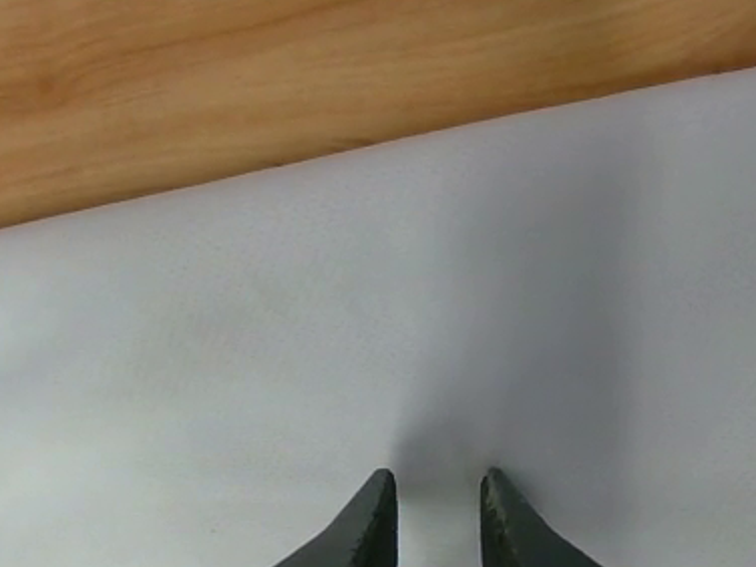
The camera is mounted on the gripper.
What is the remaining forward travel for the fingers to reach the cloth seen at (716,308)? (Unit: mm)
Approximately 14 millimetres.
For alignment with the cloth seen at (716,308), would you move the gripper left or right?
Right.
